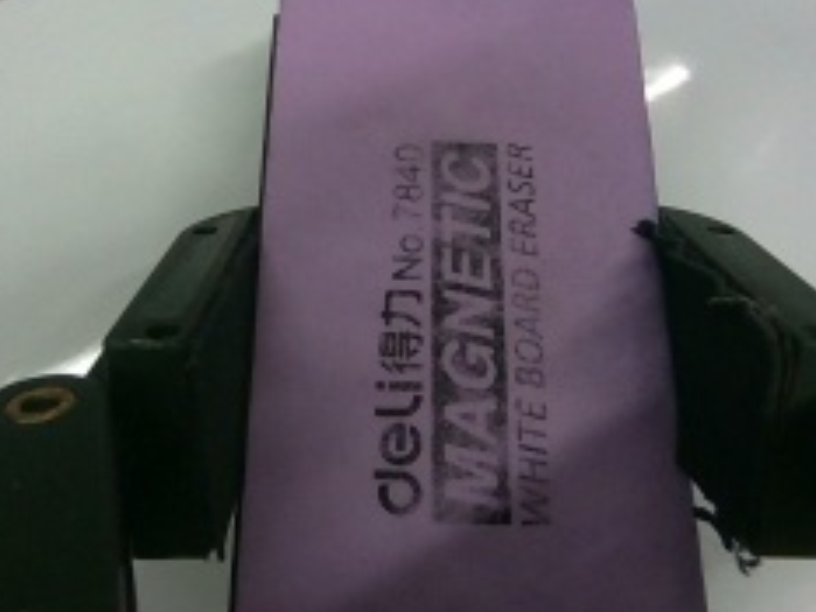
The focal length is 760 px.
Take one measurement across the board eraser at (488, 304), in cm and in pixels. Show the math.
Real size ≈ 4.4 cm
Endpoints: (260, 304), (660, 304)
Size in the image = 660 - 260 = 400 px
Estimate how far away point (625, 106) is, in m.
0.091
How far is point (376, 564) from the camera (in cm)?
7.2
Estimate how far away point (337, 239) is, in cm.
8.4
